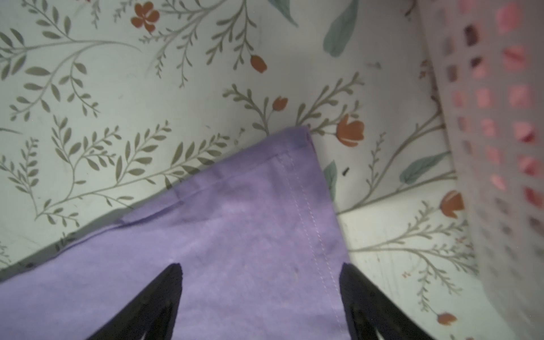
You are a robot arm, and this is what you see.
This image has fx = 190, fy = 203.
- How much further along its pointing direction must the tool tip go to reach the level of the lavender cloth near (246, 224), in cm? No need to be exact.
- Around 3 centimetres
